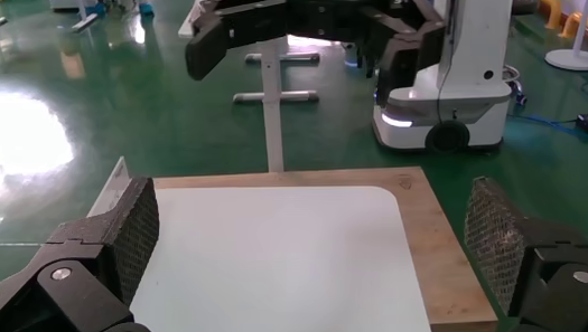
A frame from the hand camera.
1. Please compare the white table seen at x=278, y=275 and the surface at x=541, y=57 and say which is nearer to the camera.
white table seen at x=278, y=275
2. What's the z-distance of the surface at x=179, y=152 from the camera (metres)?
2.822
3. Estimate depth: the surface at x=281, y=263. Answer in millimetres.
814
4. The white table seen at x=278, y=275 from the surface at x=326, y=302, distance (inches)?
3.7
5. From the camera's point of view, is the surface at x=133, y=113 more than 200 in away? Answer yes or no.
no
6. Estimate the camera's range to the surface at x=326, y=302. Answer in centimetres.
74.4
